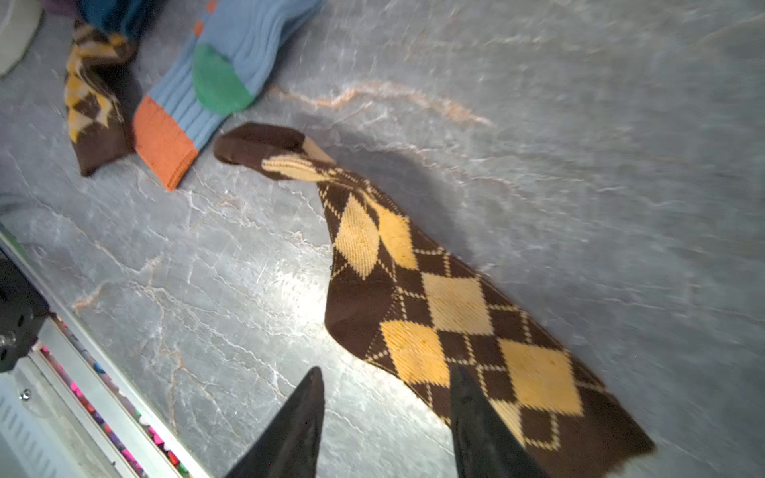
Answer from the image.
How far ahead of your fingertips is the dark brown-yellow argyle sock near x=435, y=297, counting only the way the gripper faces? 66 mm
What lateral offset do the fingertips have to make up to be aligned with the dark brown-yellow argyle sock near x=435, y=297? right: 30 mm
